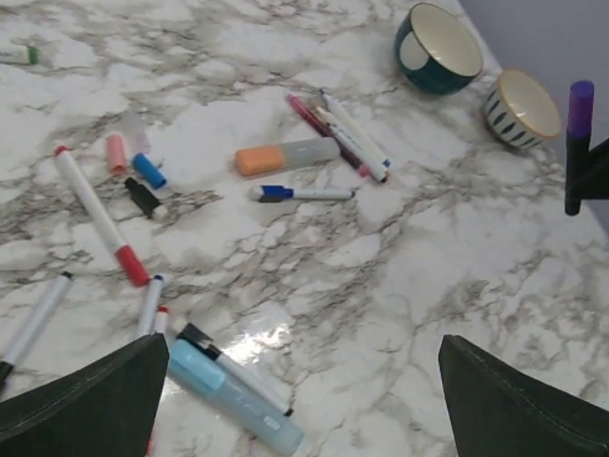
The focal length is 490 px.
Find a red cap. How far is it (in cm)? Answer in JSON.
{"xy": [125, 255], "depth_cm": 35.7}
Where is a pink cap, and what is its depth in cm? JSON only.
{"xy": [116, 158], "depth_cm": 38.4}
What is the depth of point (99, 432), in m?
0.106
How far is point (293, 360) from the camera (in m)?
0.399
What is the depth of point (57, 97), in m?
0.390
